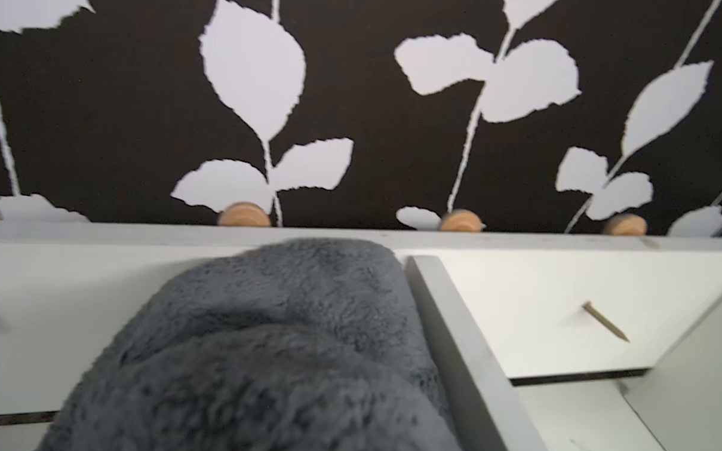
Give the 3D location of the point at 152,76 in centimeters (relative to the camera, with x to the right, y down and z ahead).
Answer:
(-16.0, -10.6, 30.8)

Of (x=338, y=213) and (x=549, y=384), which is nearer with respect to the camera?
(x=549, y=384)

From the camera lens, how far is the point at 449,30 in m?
0.356

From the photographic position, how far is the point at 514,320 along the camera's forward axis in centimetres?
19.2

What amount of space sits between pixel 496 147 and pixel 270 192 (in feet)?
0.779

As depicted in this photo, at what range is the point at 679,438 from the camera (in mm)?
224

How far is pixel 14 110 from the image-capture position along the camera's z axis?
0.293 metres

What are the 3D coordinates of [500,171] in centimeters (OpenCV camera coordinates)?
(15.0, -5.3, 45.7)

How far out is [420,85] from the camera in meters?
0.376

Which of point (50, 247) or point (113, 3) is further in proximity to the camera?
point (113, 3)

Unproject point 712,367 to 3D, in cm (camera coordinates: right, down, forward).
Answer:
(18.2, 7.0, 21.5)

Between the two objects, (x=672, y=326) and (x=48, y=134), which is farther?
(x=48, y=134)

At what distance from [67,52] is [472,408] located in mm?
339

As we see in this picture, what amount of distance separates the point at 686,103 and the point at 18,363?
612 mm

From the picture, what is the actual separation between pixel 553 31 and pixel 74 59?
0.391m

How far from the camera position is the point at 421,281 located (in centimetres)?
14.2

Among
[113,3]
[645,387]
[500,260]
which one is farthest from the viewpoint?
[113,3]

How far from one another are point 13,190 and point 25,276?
0.270m

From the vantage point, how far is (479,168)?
17.57 inches

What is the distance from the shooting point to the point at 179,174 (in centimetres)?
35.6

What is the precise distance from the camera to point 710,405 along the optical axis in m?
0.213

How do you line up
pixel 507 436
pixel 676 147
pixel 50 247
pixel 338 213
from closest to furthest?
pixel 507 436 → pixel 50 247 → pixel 338 213 → pixel 676 147

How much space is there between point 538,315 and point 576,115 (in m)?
0.319
